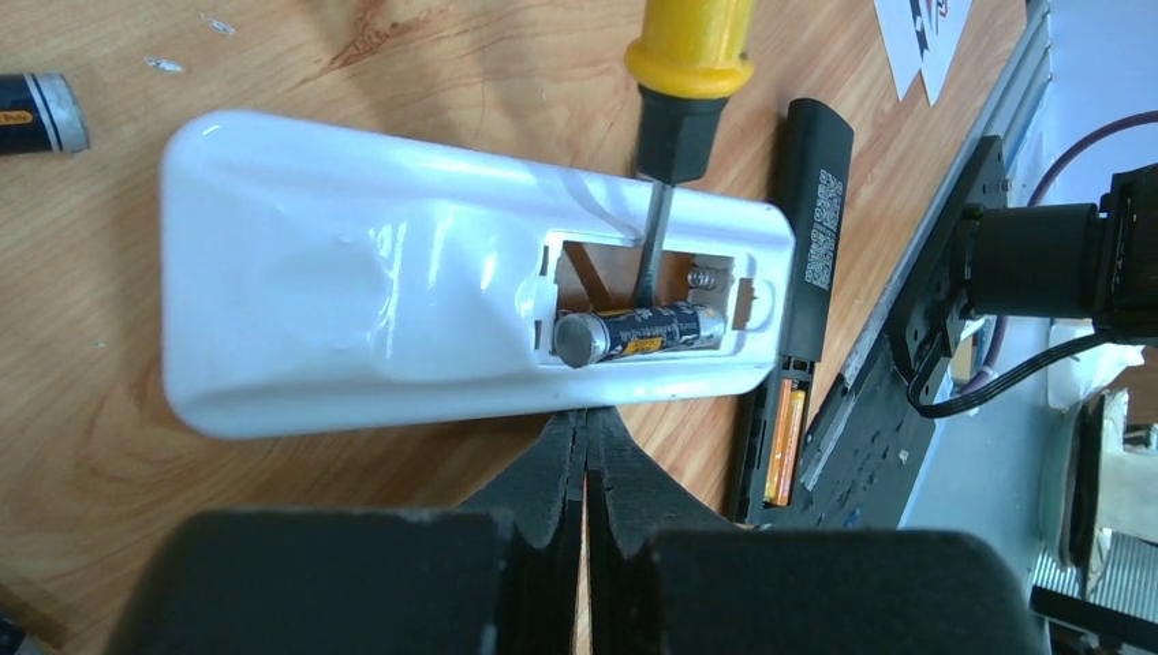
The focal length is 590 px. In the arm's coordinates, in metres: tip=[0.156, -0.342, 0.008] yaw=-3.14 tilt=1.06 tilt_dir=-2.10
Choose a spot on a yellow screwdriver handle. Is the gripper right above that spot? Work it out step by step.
Yellow screwdriver handle: at (686, 57)
Going straight down, the gripper lands at: (583, 402)
Error right in the picture ≈ -0.036 m (as if seen from straight overhead; perspective puts the point's pixel right of the landing spot)
Error up in the picture ≈ 0.058 m
Picture right, in the arm's axes = (cos(yaw), sin(yaw)) = (cos(-3.14), sin(-3.14)) = (-1.000, -0.002)
Picture up, in the arm's axes = (-sin(yaw), cos(yaw)) = (0.002, -1.000)
Move = error right × picture right + error up × picture up = -0.036 × (-1.000, -0.002) + 0.058 × (0.002, -1.000) = (0.036, -0.058) m
New position = tip + move = (0.156, -0.342) + (0.036, -0.058) = (0.192, -0.400) m
Distance to move = √(0.036² + (-0.058)²) = 0.068 m
Lined up (within 0.02 m)? 0.068 ≥ 0.02, so no
